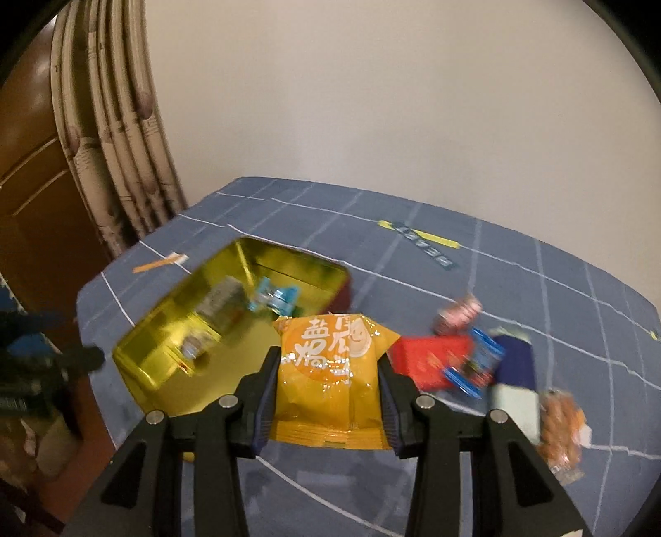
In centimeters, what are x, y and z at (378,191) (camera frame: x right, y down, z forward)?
(11.1, -19.9, 50.4)

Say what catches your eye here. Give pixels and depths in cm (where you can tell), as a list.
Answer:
- red packet [430, 362]: 21.1 cm
- small pinkish snack [459, 314]: 22.7 cm
- orange snack packet [331, 372]: 9.5 cm
- gold tin tray [136, 359]: 23.1 cm
- nut bag [562, 430]
- blue wrapped sweet [475, 368]: 18.4 cm

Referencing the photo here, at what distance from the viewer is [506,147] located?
297 millimetres

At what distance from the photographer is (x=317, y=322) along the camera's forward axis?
11.2cm

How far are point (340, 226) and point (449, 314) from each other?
250 mm

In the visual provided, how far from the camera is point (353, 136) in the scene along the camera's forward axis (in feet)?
1.474

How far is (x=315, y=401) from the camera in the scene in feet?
0.302

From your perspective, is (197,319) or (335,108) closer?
(197,319)

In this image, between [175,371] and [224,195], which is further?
[224,195]

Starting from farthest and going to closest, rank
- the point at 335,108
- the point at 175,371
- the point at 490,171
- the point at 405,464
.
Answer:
the point at 335,108, the point at 490,171, the point at 175,371, the point at 405,464

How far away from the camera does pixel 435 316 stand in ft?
0.871

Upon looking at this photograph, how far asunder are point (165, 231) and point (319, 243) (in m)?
0.385

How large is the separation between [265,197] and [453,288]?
44.3 centimetres

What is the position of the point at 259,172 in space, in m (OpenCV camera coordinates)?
(-0.189, -0.321, 0.653)

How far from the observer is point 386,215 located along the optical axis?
0.435 m

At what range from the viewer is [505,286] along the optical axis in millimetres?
284

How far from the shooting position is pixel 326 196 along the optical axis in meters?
0.510

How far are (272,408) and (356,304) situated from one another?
0.694ft
